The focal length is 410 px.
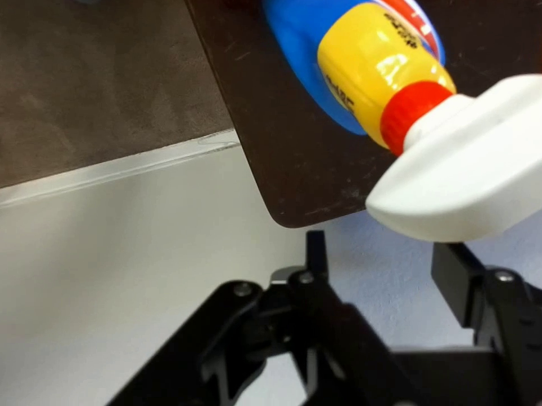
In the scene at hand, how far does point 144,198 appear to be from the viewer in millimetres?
1085

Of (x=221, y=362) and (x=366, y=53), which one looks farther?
(x=366, y=53)

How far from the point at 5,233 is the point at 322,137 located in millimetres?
1042

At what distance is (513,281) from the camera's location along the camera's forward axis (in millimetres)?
117

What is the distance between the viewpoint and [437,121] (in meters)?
0.143

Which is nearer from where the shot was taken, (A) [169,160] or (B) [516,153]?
(B) [516,153]

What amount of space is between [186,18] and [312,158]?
0.812 meters

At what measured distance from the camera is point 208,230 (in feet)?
2.993

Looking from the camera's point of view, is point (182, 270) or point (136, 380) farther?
point (182, 270)

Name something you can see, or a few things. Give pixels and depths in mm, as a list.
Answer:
- red collar (415, 113): 152 mm

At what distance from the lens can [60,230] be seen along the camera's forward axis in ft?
3.517

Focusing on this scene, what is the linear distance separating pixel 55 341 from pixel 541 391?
0.876 meters

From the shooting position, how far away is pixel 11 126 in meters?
1.177

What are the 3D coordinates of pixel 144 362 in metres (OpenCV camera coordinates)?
(-0.205, 0.262, 0.699)

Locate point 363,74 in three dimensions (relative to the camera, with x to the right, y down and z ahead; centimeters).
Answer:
(4.0, -5.5, 17.6)

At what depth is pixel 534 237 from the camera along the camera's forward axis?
645mm

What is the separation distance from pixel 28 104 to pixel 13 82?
0.061 m

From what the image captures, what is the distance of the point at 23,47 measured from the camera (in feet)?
3.492
